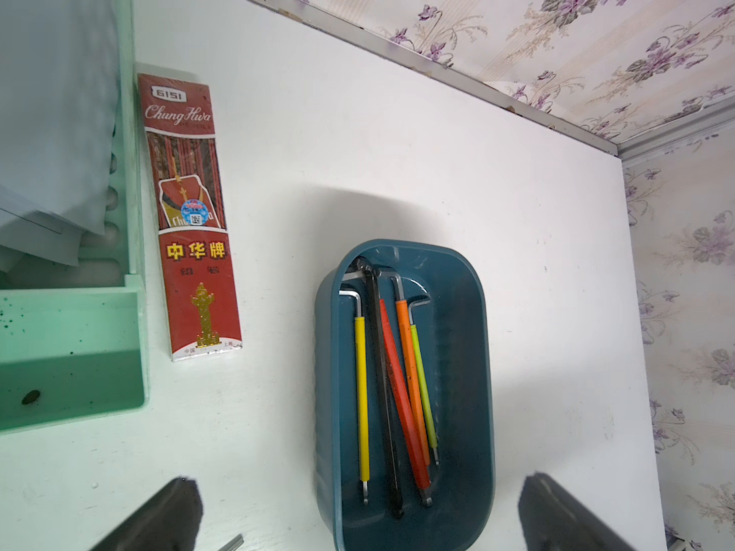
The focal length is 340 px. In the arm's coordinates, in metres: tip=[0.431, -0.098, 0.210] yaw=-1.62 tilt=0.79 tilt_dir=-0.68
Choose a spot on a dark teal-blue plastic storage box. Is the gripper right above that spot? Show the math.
Dark teal-blue plastic storage box: at (466, 367)
Going straight down, the gripper lands at: (230, 401)
Gap right in the image ≈ 0.217 m
Gap up in the image ≈ 0.019 m
Image right, in the arm's axes = (cos(yaw), sin(yaw)) = (cos(-1.62), sin(-1.62)) = (-0.049, -0.999)
Image up, in the arm's axes = (-sin(yaw), cos(yaw)) = (0.999, -0.049)
Move = gap right × image right + gap up × image up = 0.217 × (-0.049, -0.999) + 0.019 × (0.999, -0.049) = (0.008, -0.218) m
New position = tip + move = (0.431, -0.098) + (0.008, -0.218) = (0.439, -0.316) m
Distance to move = √(0.008² + (-0.218)²) = 0.218 m
Lined up (within 0.02 m)? 0.218 ≥ 0.02, so no
